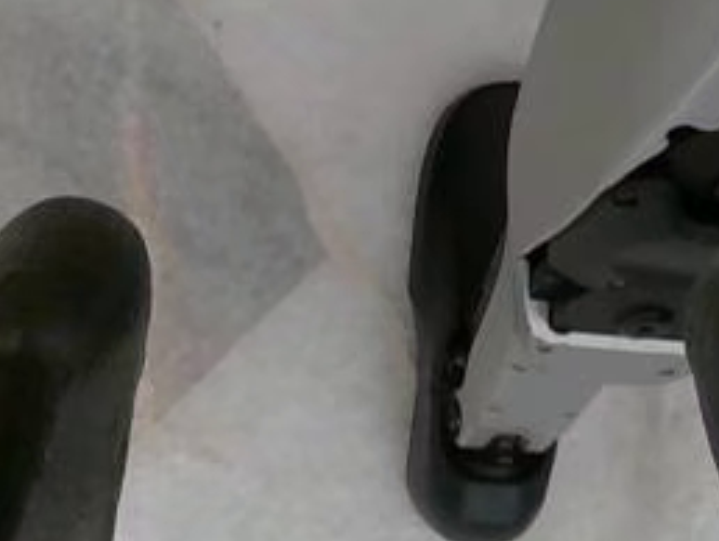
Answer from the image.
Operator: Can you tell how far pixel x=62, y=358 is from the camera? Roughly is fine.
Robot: approximately 8 centimetres
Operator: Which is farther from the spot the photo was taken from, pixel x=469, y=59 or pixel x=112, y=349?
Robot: pixel x=469, y=59
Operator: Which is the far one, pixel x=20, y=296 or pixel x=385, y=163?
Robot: pixel x=385, y=163
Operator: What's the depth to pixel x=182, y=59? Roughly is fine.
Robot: approximately 51 centimetres
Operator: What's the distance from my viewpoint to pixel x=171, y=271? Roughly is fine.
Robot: approximately 52 centimetres
